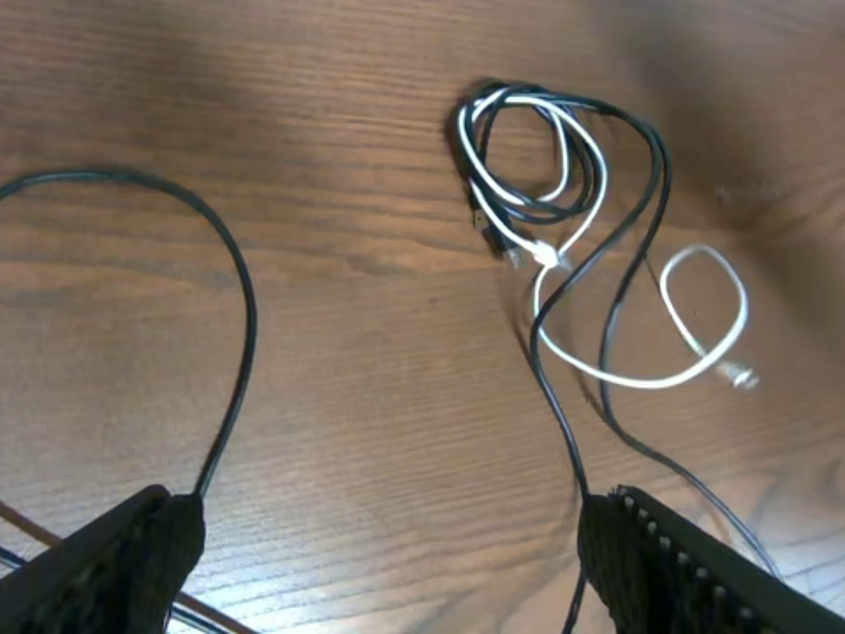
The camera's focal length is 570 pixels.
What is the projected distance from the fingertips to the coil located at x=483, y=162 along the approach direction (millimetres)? The coil located at x=483, y=162 is 287mm ahead.
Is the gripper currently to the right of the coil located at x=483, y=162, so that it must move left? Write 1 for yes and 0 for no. 0
